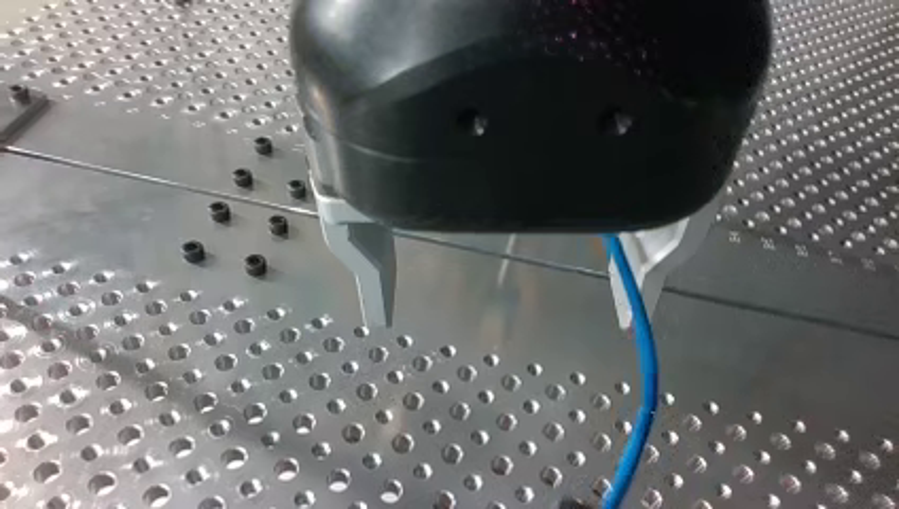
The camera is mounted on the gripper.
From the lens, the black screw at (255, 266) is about 12.0 in away.
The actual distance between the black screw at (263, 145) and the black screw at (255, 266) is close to 3.8 in.
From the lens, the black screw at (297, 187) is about 13.9 in away.
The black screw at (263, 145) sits 14.6 in from the camera.
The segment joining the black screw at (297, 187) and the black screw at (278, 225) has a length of 1.4 in.
